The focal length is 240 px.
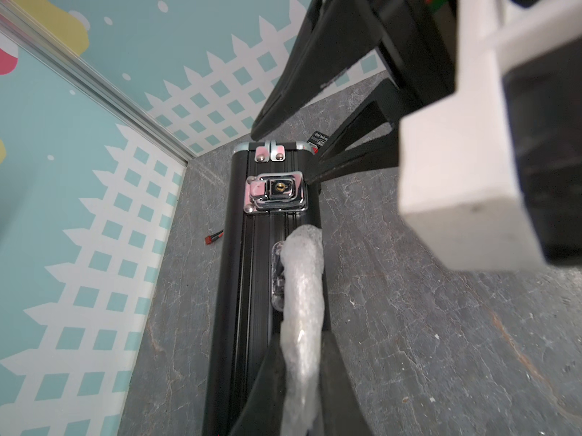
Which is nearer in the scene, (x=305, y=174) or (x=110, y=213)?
(x=305, y=174)

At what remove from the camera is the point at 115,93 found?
534mm

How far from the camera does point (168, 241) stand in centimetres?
54.7

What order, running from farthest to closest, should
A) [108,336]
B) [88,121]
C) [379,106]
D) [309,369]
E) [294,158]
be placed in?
[88,121], [108,336], [294,158], [379,106], [309,369]

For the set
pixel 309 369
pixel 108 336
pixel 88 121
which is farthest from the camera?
pixel 88 121

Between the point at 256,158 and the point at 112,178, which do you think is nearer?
the point at 256,158

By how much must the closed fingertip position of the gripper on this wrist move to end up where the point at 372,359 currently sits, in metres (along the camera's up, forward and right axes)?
(-0.098, 0.173, 0.085)

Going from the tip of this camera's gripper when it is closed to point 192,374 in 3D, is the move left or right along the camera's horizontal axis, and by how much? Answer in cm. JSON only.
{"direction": "left", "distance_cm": 15.1}

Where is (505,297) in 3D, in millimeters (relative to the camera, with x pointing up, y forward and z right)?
(-74, 232, 214)

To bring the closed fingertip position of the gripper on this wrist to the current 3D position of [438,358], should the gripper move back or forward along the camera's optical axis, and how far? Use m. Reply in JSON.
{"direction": "forward", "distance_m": 0.145}

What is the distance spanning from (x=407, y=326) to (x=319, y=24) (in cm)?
27.9

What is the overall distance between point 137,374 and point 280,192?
461 millimetres

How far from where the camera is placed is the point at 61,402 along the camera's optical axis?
15.46 inches

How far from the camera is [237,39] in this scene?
0.448m

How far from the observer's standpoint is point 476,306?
0.793 feet

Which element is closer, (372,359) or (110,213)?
(372,359)

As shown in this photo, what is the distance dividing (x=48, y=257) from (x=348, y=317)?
0.474 meters

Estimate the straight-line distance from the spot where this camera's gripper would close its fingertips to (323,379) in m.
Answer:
0.028

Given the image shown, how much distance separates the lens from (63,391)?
1.301 feet

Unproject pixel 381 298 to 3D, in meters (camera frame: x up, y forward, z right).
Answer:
(-0.090, 0.290, 0.110)

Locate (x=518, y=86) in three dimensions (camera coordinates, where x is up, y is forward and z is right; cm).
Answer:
(2.1, 3.9, 3.9)

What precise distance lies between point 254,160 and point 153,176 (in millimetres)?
524

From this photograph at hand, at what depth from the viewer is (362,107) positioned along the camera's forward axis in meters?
0.149

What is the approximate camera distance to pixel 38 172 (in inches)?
16.73

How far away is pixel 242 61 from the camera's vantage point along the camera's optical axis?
0.481 metres

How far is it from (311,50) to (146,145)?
24.68 inches
